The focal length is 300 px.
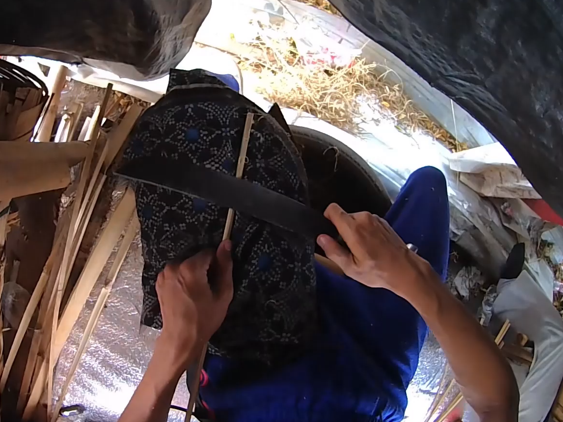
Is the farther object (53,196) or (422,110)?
(422,110)

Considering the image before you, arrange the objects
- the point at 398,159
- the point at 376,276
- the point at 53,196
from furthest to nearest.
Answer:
the point at 398,159 > the point at 53,196 > the point at 376,276

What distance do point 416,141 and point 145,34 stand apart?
98.4cm

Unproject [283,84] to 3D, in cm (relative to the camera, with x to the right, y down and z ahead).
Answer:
(2.2, -42.1, 93.6)

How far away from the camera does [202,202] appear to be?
1.083 feet

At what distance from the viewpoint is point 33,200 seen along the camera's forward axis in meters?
0.458

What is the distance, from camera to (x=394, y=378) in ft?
1.157

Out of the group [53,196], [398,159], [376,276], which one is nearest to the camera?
[376,276]

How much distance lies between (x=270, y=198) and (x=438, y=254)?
12.22 inches

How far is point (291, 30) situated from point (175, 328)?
1023 millimetres

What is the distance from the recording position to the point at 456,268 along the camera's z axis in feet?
3.687

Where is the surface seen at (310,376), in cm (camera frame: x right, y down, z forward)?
(4.5, 19.2, 31.1)

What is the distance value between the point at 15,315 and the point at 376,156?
114.5 cm

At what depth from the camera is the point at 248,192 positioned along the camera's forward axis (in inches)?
13.67

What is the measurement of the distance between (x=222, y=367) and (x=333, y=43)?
103.1 cm

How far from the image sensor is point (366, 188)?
65.4 centimetres

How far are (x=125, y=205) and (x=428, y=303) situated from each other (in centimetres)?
46.0

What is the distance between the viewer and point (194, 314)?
275 mm

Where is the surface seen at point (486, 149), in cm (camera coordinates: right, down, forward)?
(75.7, -20.9, 86.4)

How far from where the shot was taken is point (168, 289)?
285 mm

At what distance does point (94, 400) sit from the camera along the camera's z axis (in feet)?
1.622

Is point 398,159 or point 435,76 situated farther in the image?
point 398,159

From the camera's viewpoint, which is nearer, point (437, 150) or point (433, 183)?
point (433, 183)
